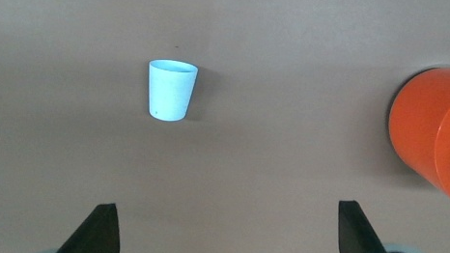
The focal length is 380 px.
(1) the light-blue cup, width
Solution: About 2.6 inches.
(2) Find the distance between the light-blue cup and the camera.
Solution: About 22.0 inches.
